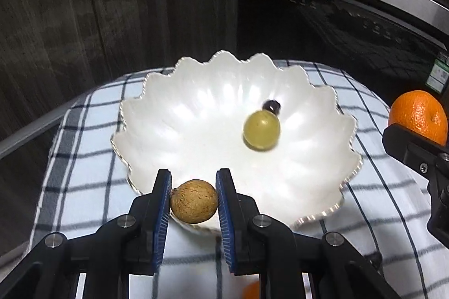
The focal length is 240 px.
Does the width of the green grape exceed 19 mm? Yes
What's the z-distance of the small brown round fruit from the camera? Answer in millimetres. 101 mm
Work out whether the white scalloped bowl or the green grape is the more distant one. The white scalloped bowl
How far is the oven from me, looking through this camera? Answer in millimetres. 371 mm
